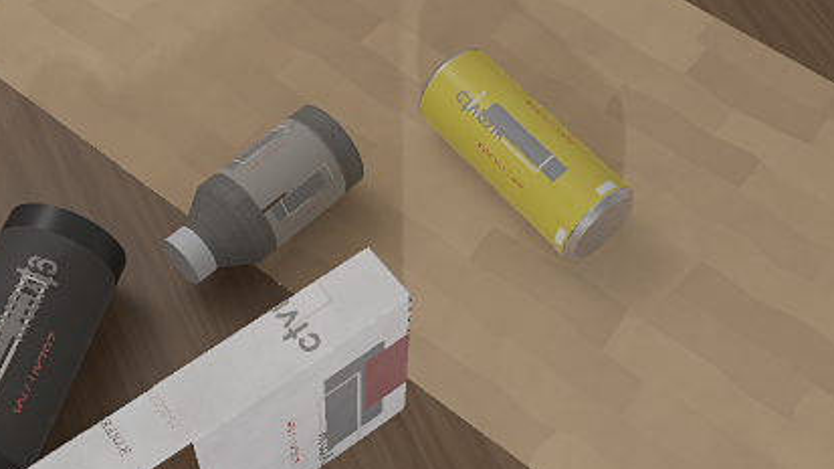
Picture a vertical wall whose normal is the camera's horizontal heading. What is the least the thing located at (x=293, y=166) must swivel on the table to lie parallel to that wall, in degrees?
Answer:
46 degrees.
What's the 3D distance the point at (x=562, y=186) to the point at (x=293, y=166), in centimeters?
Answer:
14.8 cm.
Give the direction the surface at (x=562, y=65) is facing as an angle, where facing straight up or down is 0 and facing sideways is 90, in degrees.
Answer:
0 degrees.
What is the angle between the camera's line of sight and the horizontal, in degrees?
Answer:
58 degrees.
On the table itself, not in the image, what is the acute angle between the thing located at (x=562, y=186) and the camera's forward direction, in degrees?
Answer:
43 degrees.
